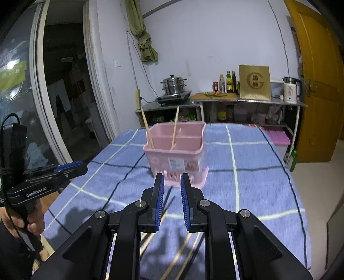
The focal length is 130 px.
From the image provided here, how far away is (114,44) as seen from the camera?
1012 millimetres

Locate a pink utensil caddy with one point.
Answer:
(175,153)

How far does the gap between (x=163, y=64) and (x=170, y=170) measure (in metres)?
1.65

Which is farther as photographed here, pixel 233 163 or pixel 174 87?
pixel 174 87

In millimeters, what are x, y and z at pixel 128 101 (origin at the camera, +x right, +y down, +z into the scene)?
(-464, -464, 1343)

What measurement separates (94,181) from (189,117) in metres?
1.09

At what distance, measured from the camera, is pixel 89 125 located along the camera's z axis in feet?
7.59

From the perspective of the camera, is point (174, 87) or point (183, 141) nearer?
point (183, 141)

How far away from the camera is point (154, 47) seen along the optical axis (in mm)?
1428

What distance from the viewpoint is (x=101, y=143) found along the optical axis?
201.8 cm

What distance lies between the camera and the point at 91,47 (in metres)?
0.87

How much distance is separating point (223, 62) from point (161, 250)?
5.515 ft

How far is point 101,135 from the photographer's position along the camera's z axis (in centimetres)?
189.4

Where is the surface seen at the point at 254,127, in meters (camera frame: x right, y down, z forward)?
(0.394, -0.082, 0.534)

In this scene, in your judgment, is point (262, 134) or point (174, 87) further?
point (174, 87)

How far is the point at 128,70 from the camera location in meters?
1.27

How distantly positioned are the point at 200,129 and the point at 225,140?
20.9 centimetres

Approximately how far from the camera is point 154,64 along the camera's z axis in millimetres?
1565
